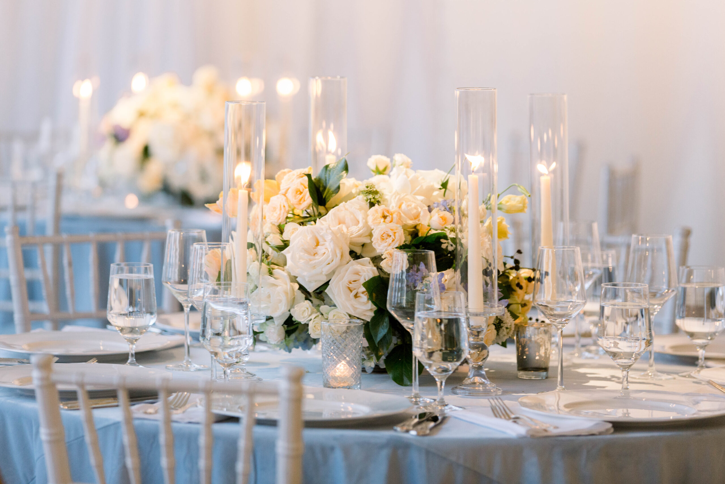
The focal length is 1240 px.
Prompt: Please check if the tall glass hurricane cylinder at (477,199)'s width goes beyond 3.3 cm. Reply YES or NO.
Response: YES

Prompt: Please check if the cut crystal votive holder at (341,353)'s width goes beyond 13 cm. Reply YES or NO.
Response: NO

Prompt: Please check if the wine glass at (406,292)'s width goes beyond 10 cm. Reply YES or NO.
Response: NO

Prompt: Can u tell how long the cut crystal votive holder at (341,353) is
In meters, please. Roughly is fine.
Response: about 0.11 m

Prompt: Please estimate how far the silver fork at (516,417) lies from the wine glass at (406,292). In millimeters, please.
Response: about 251 mm

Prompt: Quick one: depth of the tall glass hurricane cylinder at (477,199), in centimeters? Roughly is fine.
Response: about 193 cm

